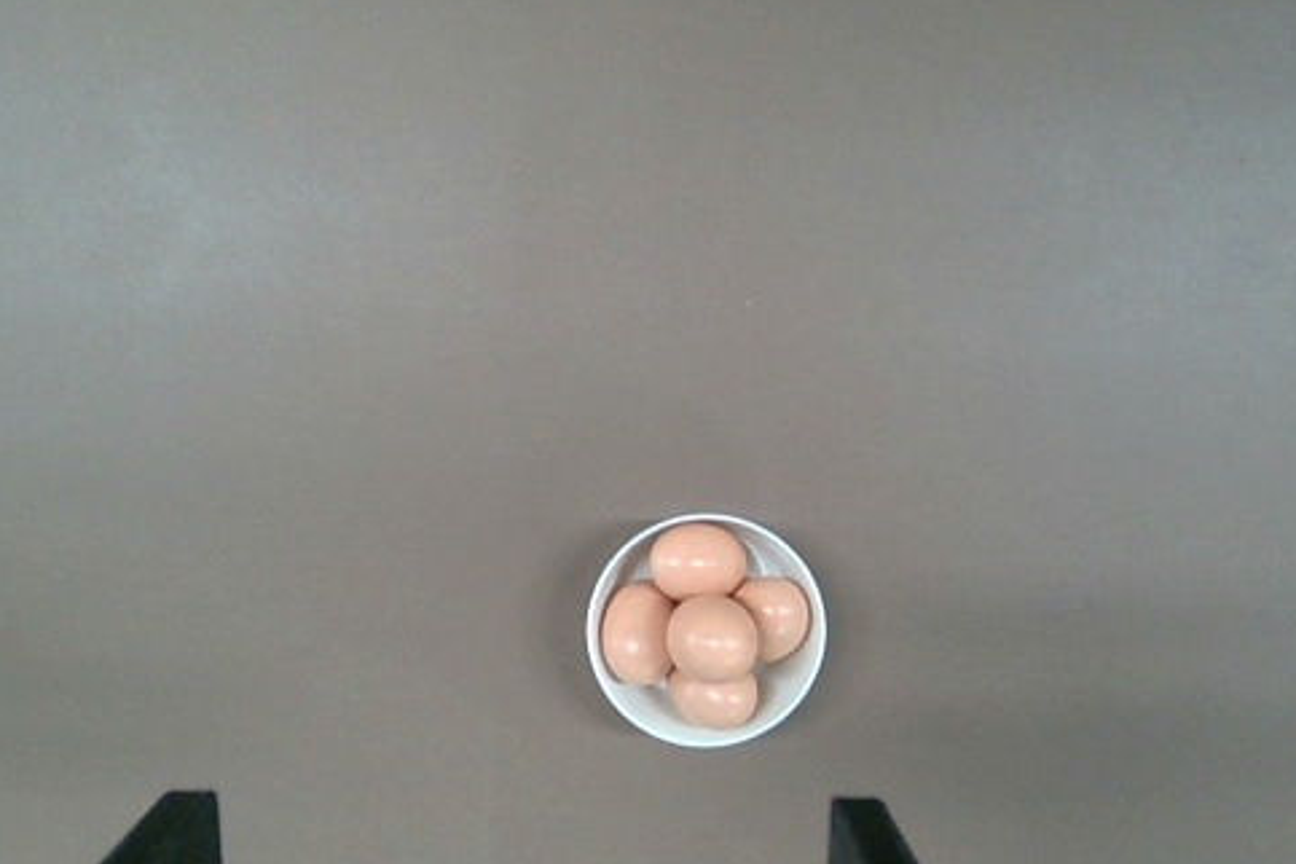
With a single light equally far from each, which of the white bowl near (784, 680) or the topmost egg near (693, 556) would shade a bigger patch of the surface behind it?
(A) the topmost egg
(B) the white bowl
B
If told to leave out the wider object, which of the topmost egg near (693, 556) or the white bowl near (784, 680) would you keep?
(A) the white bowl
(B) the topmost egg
B
